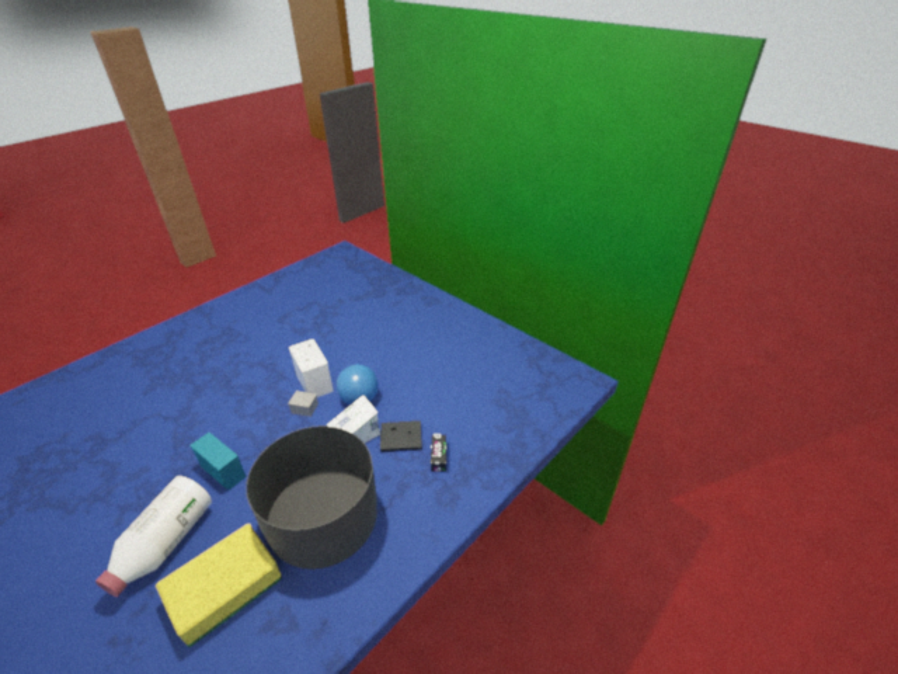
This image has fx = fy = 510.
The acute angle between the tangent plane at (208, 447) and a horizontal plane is 1°.
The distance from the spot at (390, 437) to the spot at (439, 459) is 9.2 centimeters.
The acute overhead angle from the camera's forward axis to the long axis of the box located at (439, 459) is 1°.
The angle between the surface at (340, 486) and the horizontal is 0°.
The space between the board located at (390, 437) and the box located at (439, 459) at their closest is 1.5 centimeters.
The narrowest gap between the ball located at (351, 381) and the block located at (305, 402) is 3.5 centimeters.
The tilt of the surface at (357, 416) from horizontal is 20°.
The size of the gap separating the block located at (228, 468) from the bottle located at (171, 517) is 3.0 centimeters.
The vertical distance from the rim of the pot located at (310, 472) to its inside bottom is 9.0 centimeters.
